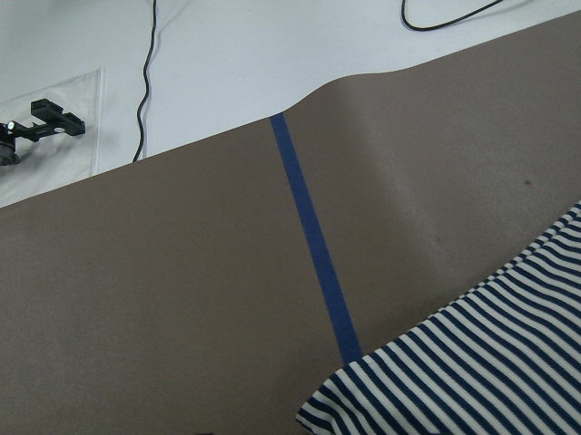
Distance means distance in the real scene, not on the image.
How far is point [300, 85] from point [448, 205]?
approx. 289 mm
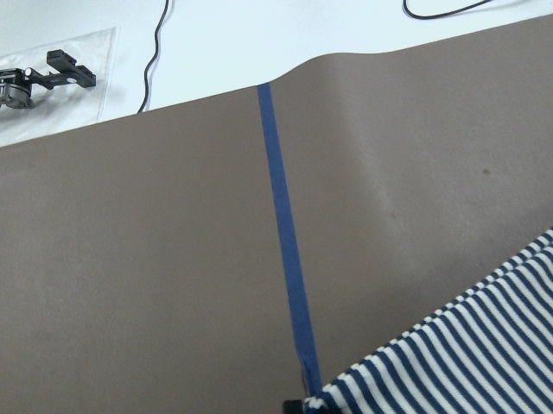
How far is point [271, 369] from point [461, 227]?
approx. 128 mm
